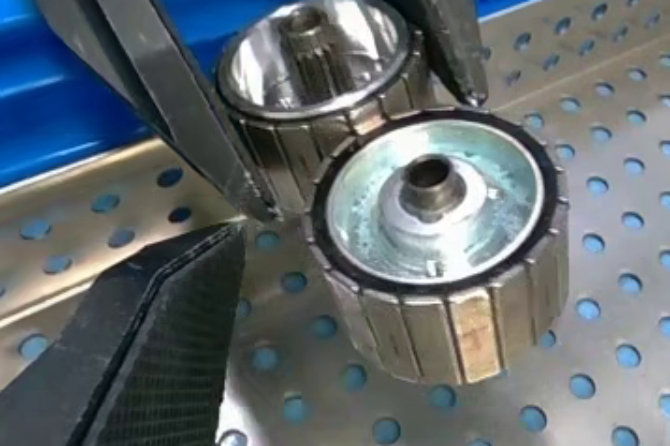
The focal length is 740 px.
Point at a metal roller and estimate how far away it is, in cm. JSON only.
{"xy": [438, 222], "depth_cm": 10.2}
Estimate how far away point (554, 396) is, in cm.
16.7
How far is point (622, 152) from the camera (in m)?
0.217
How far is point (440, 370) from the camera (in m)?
0.106
